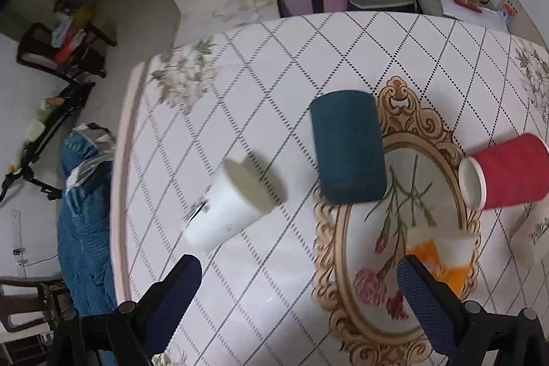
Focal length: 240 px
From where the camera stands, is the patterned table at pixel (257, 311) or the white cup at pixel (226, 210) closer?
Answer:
the white cup
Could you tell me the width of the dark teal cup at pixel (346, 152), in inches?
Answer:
about 2.6 in
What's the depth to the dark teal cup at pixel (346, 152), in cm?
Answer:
about 21.4 cm
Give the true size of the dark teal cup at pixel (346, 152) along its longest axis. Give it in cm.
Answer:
about 11.0 cm
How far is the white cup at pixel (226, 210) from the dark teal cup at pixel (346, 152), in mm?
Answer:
about 124 mm
